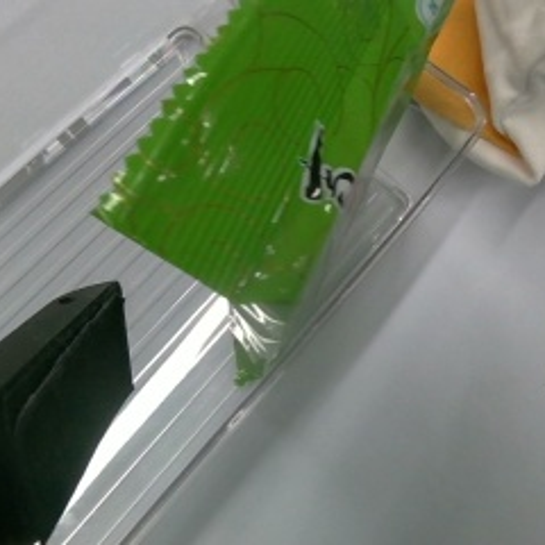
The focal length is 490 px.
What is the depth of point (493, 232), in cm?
22.8
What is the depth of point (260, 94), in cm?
7.5
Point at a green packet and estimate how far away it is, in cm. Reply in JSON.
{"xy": [239, 182], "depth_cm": 7.4}
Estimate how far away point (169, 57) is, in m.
0.242
